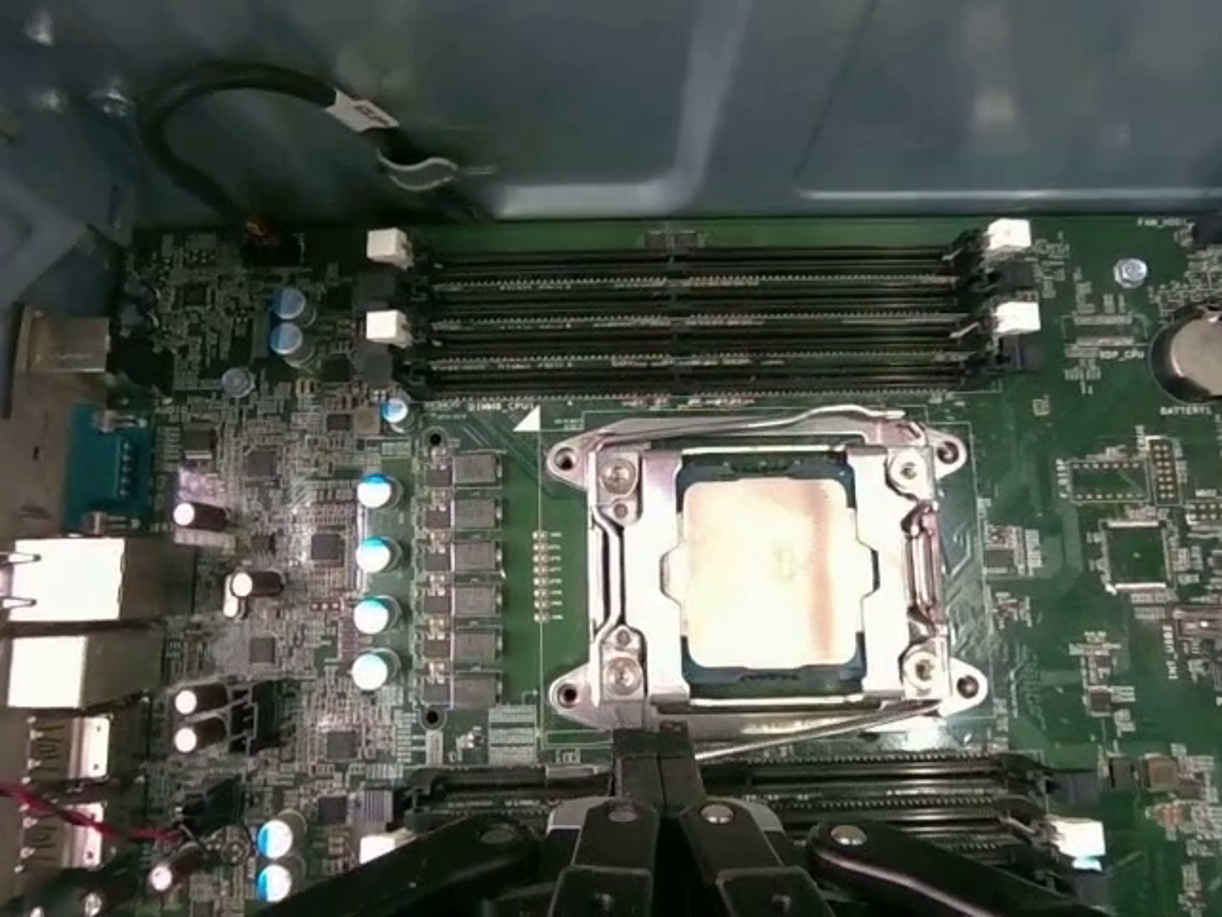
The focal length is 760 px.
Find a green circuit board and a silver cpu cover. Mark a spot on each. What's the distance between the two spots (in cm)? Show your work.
Green circuit board: pixel (1083, 507), depth ≈ 18.5 cm
Silver cpu cover: pixel (787, 574), depth ≈ 17.4 cm
Difference across the image ≈ 7.7 cm
Depth difference = 18.5 − 17.4 = 1.1 cm
Total distance = √(difference across the image² + depth difference²) = √(7.7² + 1.1²) = 7.8 cm
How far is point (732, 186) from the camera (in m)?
0.184
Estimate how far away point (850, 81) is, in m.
0.146
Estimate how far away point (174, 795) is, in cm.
17.3
